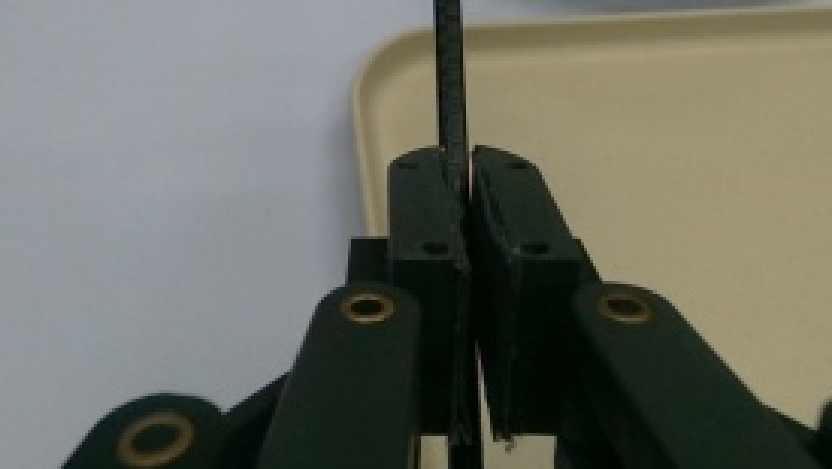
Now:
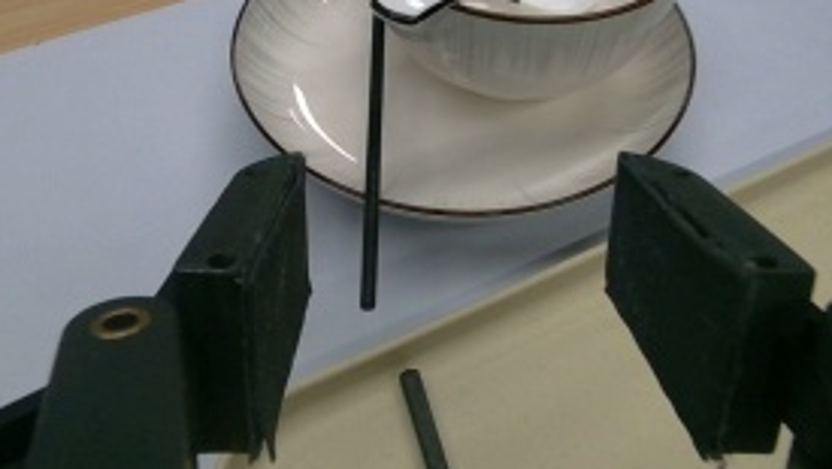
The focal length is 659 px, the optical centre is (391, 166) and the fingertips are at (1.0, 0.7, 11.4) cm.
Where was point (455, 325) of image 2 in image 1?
[583, 27]
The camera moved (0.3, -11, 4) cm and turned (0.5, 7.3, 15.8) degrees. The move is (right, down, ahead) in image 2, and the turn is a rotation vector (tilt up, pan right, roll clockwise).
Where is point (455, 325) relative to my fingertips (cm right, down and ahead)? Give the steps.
Match in image 1: (583, 27)
Lens distortion: small
Corrected for the turn = (583, 27) rotated by (-0.5, -7.3, -15.8) degrees = (453, 2)
Disparity in y = 2 − 325 = -323 px
Pixels from centre = 2 − 166 = -164 px
Depth = (focal length × move down − pixels from centre × move ahead) ÷ disparity = (659 × (-11) − (-164) × 4) ÷ (-323) = (-7249 − (-656)) ÷ (-323) = -6593 ÷ (-323) = 20.4 cm
Right of the camera = (x − centre x) × depth ÷ focal length = (455 − 391) × 20.4 ÷ 659 = 2.0 cm
Down from the camera = (y − centre y) × depth ÷ focal length = (325 − 166) × 20.4 ÷ 659 = 4.9 cm
Offset = (right, down, depth) − fingertips = (2.0, 4.9, 20.4) − (1.0, 0.7, 11.4) = (1.0, 4.2, 9.0) cm
Between the fingers? no
